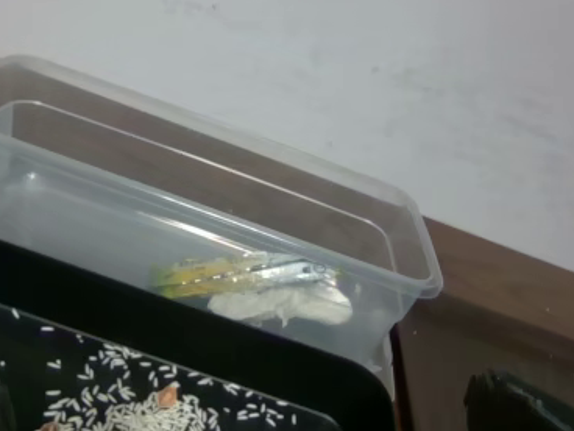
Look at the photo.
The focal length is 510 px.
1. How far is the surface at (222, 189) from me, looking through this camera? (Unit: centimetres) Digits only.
40.3
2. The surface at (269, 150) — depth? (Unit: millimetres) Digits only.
387
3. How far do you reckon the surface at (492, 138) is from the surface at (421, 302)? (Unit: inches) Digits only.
9.1
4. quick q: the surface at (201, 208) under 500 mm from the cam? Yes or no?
yes
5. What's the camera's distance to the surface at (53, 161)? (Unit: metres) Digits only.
0.257
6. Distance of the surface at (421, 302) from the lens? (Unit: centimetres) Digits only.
46.2
